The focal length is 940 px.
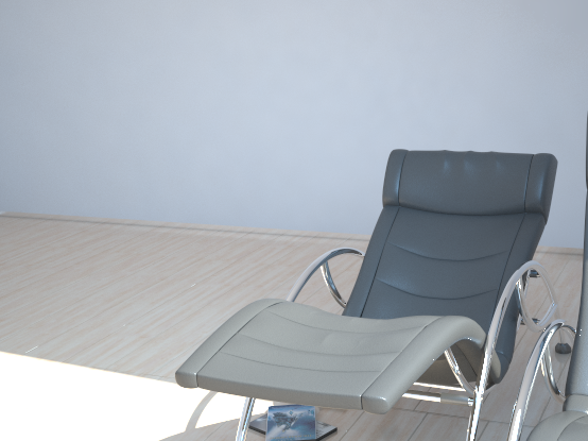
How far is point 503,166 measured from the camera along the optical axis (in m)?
3.95

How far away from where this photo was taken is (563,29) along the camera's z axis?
5.40 m

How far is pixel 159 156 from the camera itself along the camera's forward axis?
22.6 feet

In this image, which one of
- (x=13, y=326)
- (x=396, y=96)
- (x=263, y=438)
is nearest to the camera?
(x=263, y=438)

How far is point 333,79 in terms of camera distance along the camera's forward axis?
613 cm

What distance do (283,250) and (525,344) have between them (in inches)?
86.0

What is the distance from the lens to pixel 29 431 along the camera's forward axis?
3.91 meters

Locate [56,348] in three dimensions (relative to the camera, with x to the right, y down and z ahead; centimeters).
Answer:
(-116, 62, 479)

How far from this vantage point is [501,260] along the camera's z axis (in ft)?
12.1

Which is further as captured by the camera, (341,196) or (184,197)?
(184,197)

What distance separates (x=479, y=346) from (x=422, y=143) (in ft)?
10.2

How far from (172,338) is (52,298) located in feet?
3.58

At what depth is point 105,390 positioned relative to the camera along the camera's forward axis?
13.9 feet

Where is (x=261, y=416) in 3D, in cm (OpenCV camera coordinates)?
(-13, 78, 389)

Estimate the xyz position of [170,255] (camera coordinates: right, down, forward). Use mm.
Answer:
(-801, 224, 6261)

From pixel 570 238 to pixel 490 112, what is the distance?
92 cm

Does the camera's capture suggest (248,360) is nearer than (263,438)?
Yes

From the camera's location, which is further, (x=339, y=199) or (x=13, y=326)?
(x=339, y=199)

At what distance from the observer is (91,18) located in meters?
6.84

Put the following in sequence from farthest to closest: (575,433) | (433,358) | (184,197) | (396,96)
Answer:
(184,197)
(396,96)
(433,358)
(575,433)

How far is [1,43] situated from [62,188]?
1.19 meters

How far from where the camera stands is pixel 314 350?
8.97ft

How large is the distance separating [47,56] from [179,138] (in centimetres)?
125
